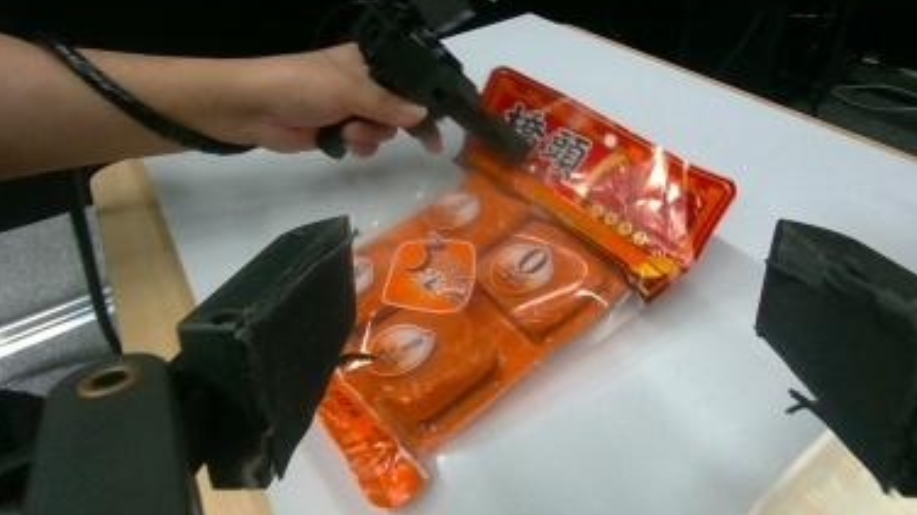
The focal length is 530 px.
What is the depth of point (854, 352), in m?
0.075
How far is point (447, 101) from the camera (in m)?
0.345
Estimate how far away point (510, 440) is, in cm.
25.4
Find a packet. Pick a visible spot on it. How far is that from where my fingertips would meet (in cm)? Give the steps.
Where the fingertips would meet: at (545, 254), depth ≈ 11.2 cm
Packet: at (559, 237), depth ≈ 32.6 cm
Ahead = object depth - fingertip depth = 32.6 - 11.2 = 21.4 cm
Right of the fingertips ≈ 2.6 cm
Down from the fingertips ≈ 0.2 cm
Straight-line distance = sqrt(ahead^2 + right^2 + down^2) = sqrt(21.4^2 + 2.6^2 + 0.2^2) = 21.6 cm
